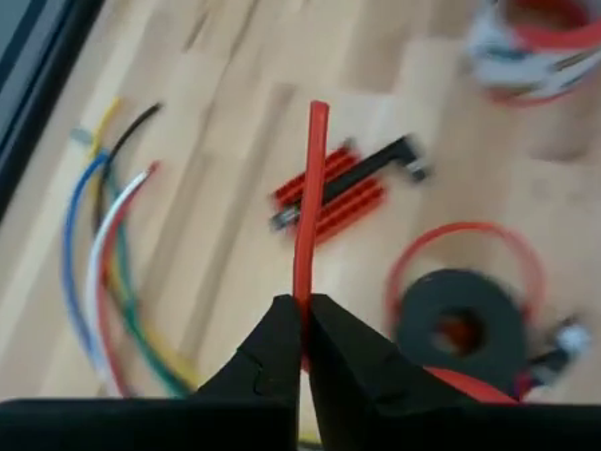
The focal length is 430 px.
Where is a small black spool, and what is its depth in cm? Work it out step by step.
Location: (455, 299)
Edges: (451, 370), (482, 274)
Apparent size = √((482 − 451)² + (370 − 274)²) = 101 px
Real size ≈ 5.4 cm
Depth = focal length × real size ÷ apparent size = 430 × 5.4 ÷ 101 = 23.0 cm
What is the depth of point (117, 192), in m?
0.33
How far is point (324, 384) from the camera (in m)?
0.08
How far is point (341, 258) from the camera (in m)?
0.28
